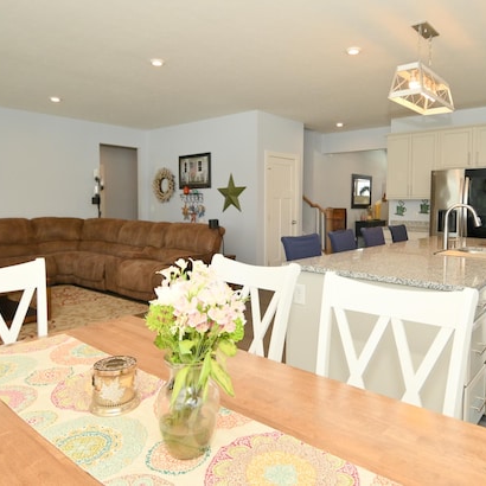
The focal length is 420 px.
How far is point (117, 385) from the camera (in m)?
0.945
